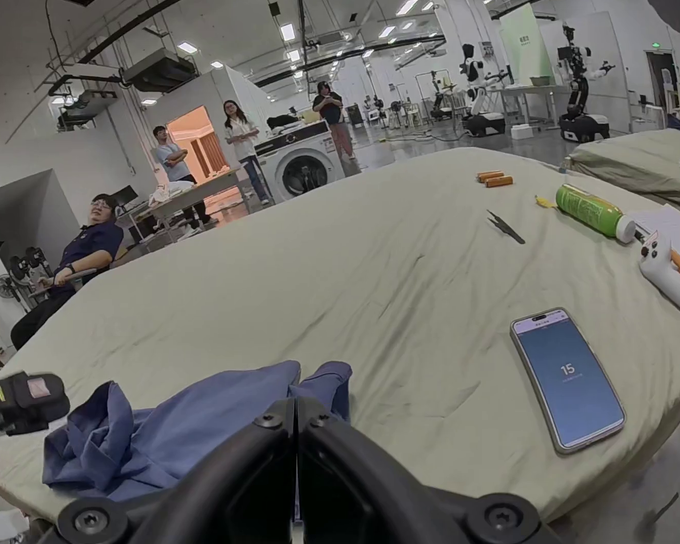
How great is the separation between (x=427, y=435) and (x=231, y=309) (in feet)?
1.33

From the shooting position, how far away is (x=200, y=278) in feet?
2.27

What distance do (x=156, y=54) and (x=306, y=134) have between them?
4990 millimetres

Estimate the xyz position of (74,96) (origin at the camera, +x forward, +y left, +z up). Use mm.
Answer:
(3525, 5342, 3748)

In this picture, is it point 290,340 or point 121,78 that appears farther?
point 121,78

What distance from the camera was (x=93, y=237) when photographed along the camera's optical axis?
4.538 feet

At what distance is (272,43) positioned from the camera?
263.48 inches

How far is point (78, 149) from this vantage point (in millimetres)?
4098

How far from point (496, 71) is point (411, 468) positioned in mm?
7737

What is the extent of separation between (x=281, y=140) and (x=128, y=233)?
5410 mm

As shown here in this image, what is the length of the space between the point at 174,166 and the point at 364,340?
13.756ft

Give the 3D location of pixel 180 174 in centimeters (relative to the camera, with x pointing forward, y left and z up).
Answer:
(356.0, 222.1, 140.4)

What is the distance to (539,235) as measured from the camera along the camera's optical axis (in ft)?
1.37

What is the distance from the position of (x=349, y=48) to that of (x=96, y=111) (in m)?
7.01

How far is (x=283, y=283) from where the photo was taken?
53.9 centimetres

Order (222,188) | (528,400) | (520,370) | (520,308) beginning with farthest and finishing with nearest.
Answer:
1. (222,188)
2. (520,308)
3. (520,370)
4. (528,400)

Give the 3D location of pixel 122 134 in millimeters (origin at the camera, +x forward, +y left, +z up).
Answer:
(5062, 5030, 3341)

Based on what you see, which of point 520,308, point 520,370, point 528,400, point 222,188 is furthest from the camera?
point 222,188

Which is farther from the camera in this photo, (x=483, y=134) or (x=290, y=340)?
(x=483, y=134)

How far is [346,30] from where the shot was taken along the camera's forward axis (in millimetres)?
6756

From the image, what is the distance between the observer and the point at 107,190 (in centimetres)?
487.6

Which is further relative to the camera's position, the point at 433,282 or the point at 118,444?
the point at 433,282

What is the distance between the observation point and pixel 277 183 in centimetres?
217.2
